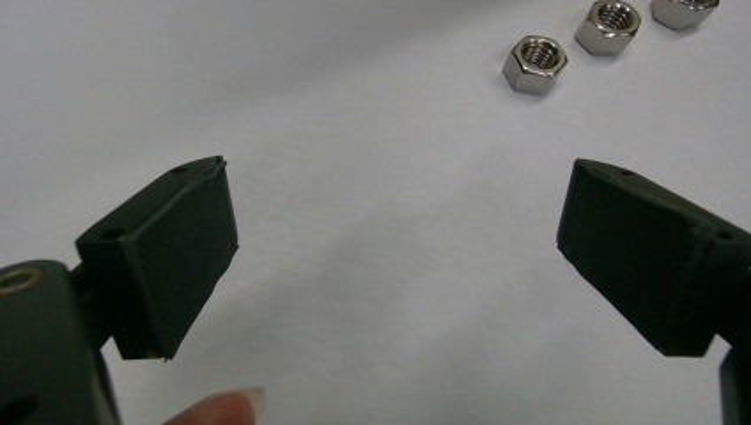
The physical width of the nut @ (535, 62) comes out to 21 millimeters.
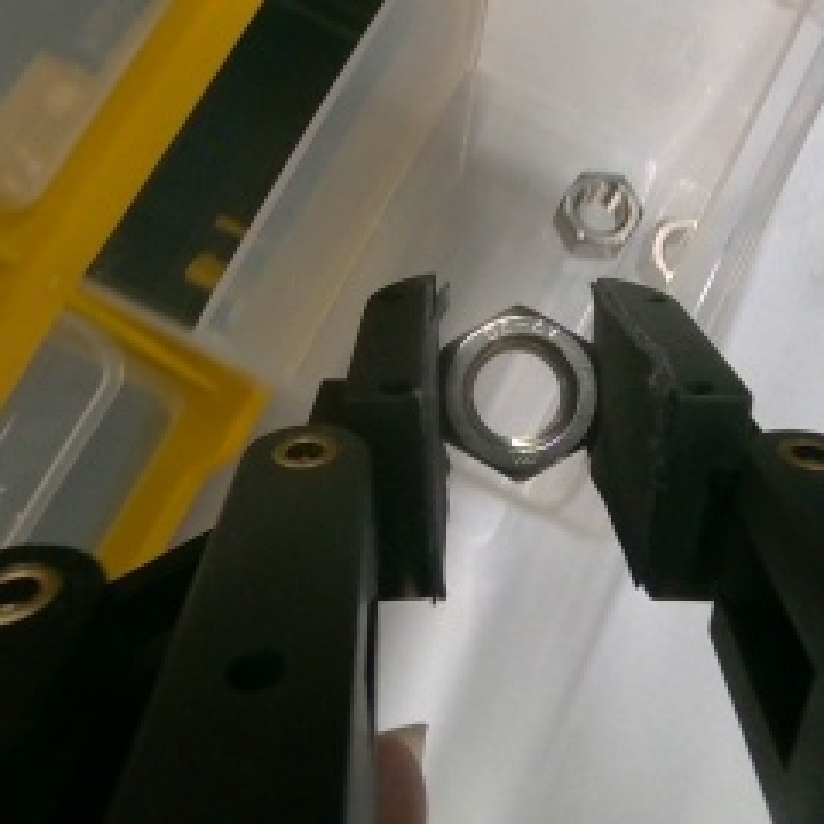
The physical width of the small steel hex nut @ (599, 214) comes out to 21 millimeters.
